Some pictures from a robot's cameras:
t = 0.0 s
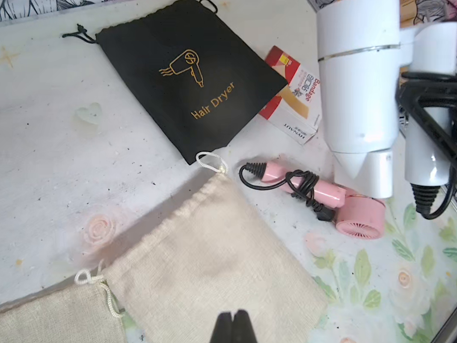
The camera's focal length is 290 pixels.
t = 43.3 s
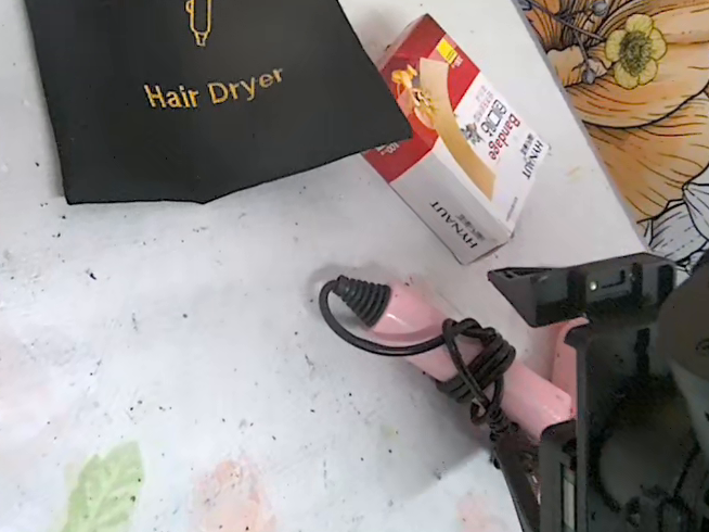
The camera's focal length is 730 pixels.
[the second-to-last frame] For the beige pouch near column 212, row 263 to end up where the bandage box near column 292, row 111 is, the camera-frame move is 4.9in right, 8.1in up and 3.3in forward.
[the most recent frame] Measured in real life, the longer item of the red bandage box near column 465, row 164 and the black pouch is the black pouch.
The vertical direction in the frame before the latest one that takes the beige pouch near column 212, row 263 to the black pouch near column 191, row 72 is up.
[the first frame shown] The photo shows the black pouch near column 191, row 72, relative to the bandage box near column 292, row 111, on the left.
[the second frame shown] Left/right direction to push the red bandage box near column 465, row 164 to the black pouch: left.
